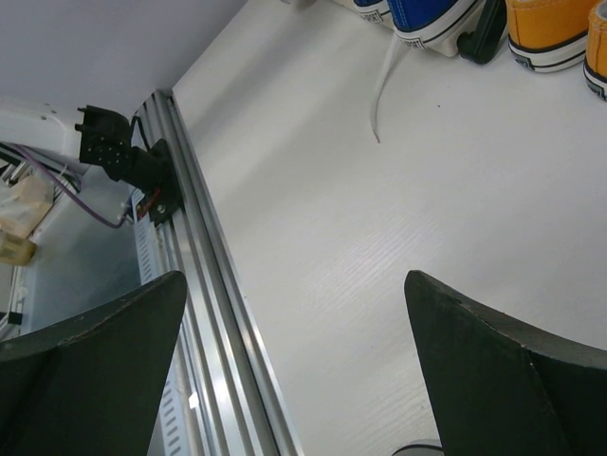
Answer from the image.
Operator: Depth comparison between the spot at pixel x=599, y=331 and the spot at pixel x=331, y=40: which is farther? Tell me briefly.
Robot: Farther: the spot at pixel x=331, y=40
Operator: If I'm looking through this camera, how far away is the spot at pixel x=504, y=72? Tell me briefly.
Robot: Around 342mm.
Operator: The spot at pixel x=200, y=137 further away than the spot at pixel x=296, y=362?
Robot: Yes.
